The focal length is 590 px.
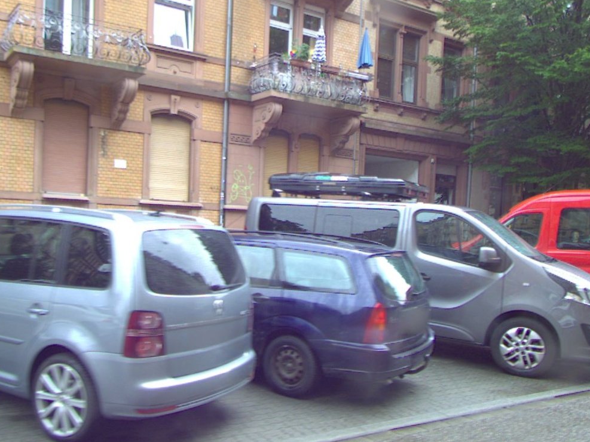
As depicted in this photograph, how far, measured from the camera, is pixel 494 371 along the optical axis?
719 cm

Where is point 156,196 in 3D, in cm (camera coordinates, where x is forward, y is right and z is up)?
(1487, -356, 63)

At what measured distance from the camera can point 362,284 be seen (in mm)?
5404

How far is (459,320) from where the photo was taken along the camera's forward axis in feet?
24.6

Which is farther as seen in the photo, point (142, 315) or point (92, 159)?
point (92, 159)

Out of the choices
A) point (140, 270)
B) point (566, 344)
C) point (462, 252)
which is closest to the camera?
point (140, 270)

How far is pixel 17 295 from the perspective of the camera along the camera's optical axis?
4.18 m

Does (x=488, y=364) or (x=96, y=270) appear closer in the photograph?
(x=96, y=270)

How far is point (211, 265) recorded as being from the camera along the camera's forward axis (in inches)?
178

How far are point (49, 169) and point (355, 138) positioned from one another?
377 inches

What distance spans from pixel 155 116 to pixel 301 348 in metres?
10.7

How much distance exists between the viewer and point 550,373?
7.17 metres

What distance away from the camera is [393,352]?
17.8 ft

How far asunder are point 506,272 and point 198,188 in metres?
9.68

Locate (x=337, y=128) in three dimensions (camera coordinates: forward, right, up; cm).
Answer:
(1751, 118, 257)

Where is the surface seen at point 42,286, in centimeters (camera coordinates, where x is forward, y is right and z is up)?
(410, -184, -46)

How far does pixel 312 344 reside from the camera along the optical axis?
5.44 metres

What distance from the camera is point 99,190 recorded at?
13734 millimetres

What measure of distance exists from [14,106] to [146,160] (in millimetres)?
3372

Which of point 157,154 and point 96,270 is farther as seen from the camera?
point 157,154

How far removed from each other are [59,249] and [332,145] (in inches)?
568

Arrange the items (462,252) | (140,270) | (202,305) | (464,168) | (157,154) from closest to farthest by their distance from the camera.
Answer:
(140,270) < (202,305) < (462,252) < (157,154) < (464,168)

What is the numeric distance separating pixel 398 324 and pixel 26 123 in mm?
10335
